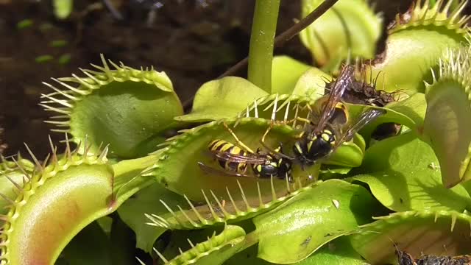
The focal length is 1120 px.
i need the depth for the venus flytrap trap seen at <115, 108>
(A) 4.1 inches (B) 7.8 inches
=> (B) 7.8 inches
distance from the wasp with striped abdomen seen at <329, 123> to the venus flytrap trap seen at <115, 108>?
(A) 1.6 inches (B) 3.3 inches
=> (A) 1.6 inches
how far away is the spot at pixel <417, 107> from the camera in this shot
(A) 2.4 inches (B) 3.5 inches (C) 7.4 inches (D) 5.1 inches
=> (C) 7.4 inches
Give the depth of the wasp with striped abdomen seen at <329, 123> relative to the camera.
(A) 3.3 inches (B) 33.1 inches (C) 7.0 inches (D) 15.3 inches
=> (C) 7.0 inches
Camera distance of the spot at pixel <393, 174>?
(A) 1.4 inches (B) 2.5 inches (C) 4.3 inches (D) 7.4 inches
=> (D) 7.4 inches
Give me the range from the camera to the spot at pixel <292, 139>.
(A) 7.1 inches (B) 12.0 inches (C) 4.2 inches
=> (A) 7.1 inches
